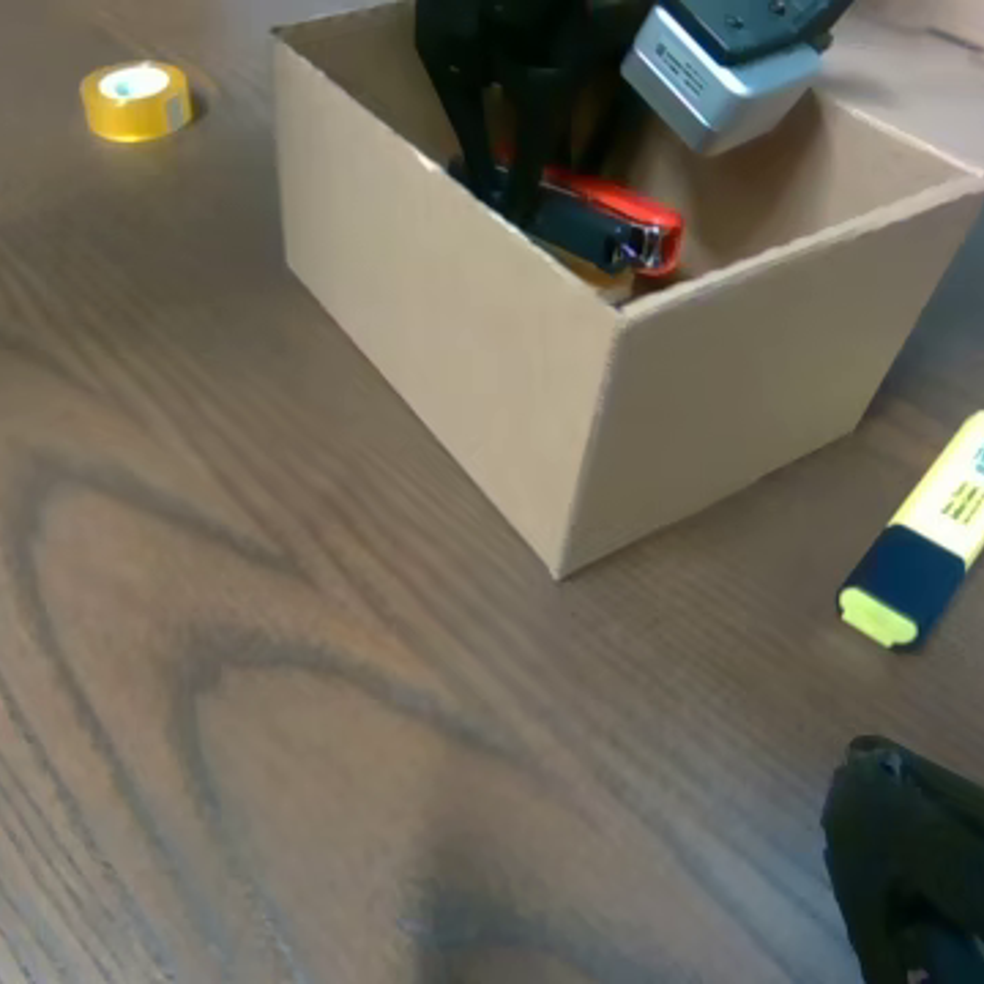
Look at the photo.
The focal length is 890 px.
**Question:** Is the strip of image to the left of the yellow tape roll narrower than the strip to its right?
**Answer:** yes

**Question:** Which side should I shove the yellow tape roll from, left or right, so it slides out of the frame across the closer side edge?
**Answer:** right

